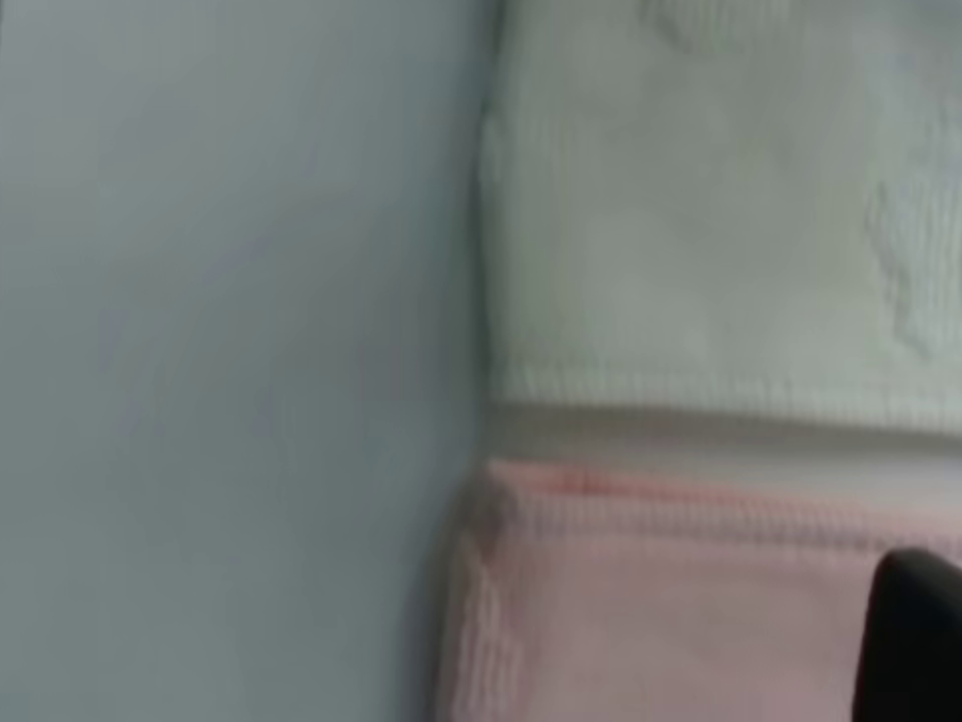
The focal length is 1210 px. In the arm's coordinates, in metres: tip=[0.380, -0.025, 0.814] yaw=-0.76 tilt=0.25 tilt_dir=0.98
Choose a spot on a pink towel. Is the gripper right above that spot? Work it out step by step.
Pink towel: pixel (635, 617)
Going straight down, the gripper lands at: (377, 396)
Offset right in the picture ≈ 0.042 m
Offset up in the picture ≈ -0.034 m
Picture right, in the arm's axes = (cos(yaw), sin(yaw)) = (cos(-0.76), sin(-0.76)) = (0.725, -0.689)
Picture up, in the arm's axes = (-sin(yaw), cos(yaw)) = (0.689, 0.725)
Move = offset right × picture right + offset up × picture up = 0.042 × (0.725, -0.689) + (-0.034) × (0.689, 0.725) = (0.007, -0.054) m
New position = tip + move = (0.380, -0.025) + (0.007, -0.054) = (0.387, -0.079) m
Distance to move = √(0.007² + (-0.054)²) = 0.054 m
Lined up (within 0.02 m)? 0.054 ≥ 0.02, so no
